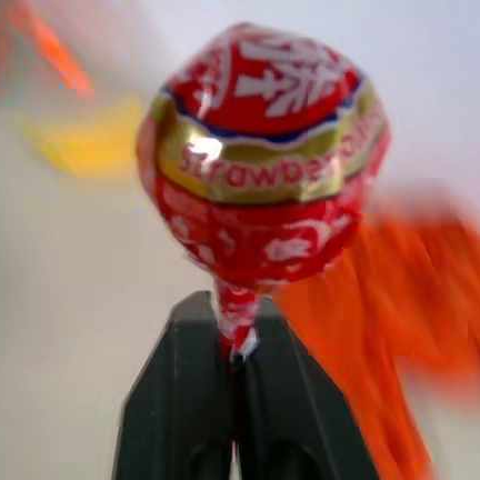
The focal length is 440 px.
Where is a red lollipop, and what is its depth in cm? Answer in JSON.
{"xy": [263, 138], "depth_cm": 5.7}
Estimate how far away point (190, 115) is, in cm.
6.1
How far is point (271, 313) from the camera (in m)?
0.075
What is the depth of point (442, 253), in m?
0.502
